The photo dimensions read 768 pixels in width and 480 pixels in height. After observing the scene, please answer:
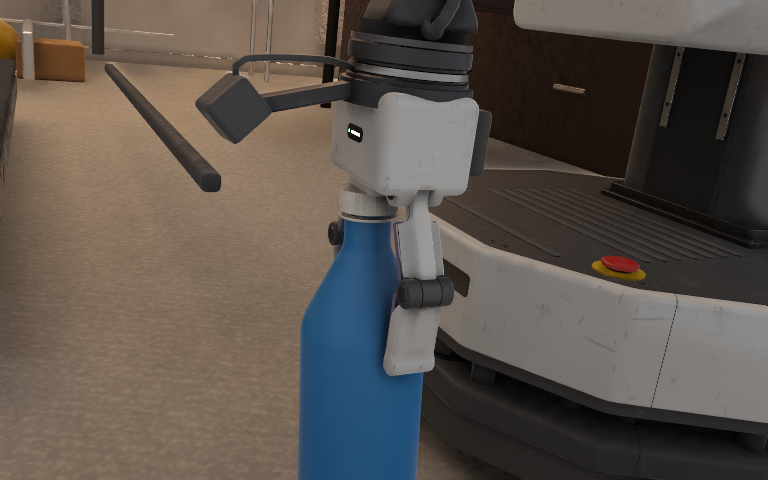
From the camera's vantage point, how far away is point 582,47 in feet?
8.683

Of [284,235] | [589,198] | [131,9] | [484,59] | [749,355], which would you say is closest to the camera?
[749,355]

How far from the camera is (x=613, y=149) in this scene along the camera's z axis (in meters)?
2.521

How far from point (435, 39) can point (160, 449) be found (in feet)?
1.854

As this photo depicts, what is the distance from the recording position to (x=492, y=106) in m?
3.180

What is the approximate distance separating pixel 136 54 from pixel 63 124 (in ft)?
8.240

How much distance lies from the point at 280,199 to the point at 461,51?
142.4 cm

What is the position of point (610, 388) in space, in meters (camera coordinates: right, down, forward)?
(0.199, 0.130, 0.612)

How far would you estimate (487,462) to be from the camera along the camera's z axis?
0.766 meters

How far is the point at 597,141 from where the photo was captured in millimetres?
2591

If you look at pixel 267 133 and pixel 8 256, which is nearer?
pixel 8 256

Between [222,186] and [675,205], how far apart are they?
1.214 meters

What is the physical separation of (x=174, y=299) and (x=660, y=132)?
29.21 inches

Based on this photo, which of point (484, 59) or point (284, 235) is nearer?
point (284, 235)

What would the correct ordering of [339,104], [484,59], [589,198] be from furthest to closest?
[484,59]
[589,198]
[339,104]

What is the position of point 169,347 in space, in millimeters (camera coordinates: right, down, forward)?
(-288, 144, 935)

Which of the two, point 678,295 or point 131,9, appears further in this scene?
point 131,9

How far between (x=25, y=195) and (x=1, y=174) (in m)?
0.433

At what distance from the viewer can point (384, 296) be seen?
373 mm

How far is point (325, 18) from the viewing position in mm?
4947

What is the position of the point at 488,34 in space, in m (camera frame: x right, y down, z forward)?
(0.478, -0.940, 3.191)

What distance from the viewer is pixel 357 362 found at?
1.206ft

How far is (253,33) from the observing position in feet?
15.326
